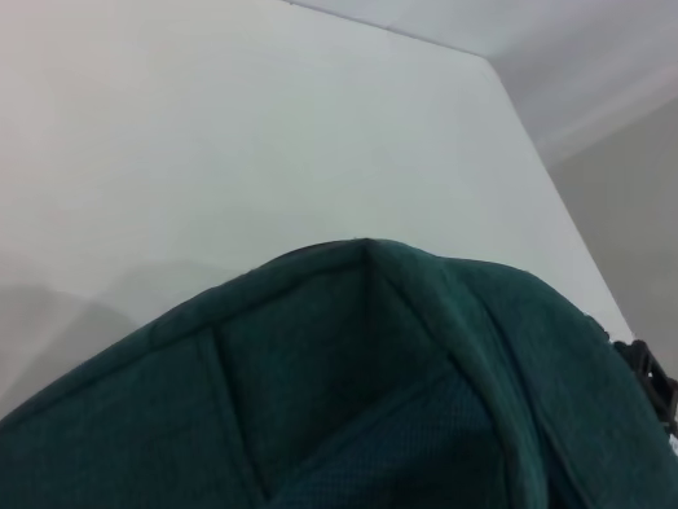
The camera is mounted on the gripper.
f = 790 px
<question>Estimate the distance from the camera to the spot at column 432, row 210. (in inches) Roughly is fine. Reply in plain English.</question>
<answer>I'd say 24 inches.</answer>
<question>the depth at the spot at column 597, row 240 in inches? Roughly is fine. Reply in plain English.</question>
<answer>Approximately 67 inches.</answer>
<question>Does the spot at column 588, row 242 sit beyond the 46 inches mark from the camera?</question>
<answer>Yep</answer>
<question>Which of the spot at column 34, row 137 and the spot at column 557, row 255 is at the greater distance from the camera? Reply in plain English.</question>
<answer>Farther: the spot at column 557, row 255</answer>
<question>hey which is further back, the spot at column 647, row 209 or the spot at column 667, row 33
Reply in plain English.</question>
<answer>The spot at column 647, row 209 is further.</answer>
